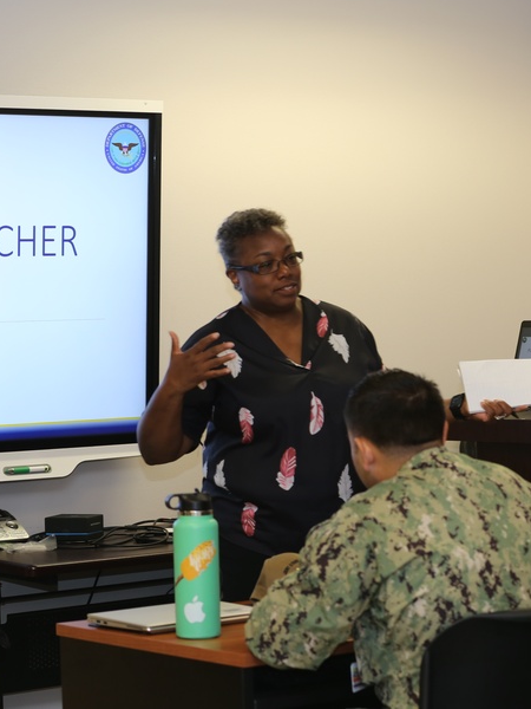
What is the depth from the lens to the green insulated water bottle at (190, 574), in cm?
242.8
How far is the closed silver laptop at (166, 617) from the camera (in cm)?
258.4
